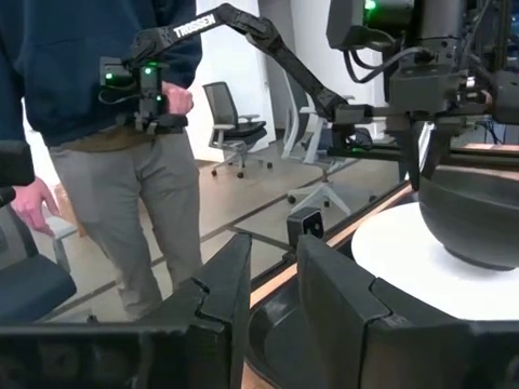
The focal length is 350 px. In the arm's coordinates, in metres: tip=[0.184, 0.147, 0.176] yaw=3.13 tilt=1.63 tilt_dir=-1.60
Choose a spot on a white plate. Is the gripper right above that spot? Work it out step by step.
White plate: pixel (412, 270)
Spot straight below the gripper: below the picture
Offset right in the picture ≈ 0.146 m
Offset up in the picture ≈ 0.256 m
Picture right, in the arm's axes = (cos(yaw), sin(yaw)) = (cos(3.13), sin(3.13)) = (-1.000, 0.012)
Picture up, in the arm's axes = (-sin(yaw), cos(yaw)) = (-0.012, -1.000)
Move = offset right × picture right + offset up × picture up = 0.146 × (-1.000, 0.012) + 0.256 × (-0.012, -1.000) = (-0.149, -0.254) m
Target = tip + move = (0.184, 0.147) + (-0.149, -0.254) = (0.035, -0.107) m
Length of the move = √((-0.149)² + (-0.254)²) = 0.294 m
Lined up (within 0.02 m)? 0.294 ≥ 0.02, so no
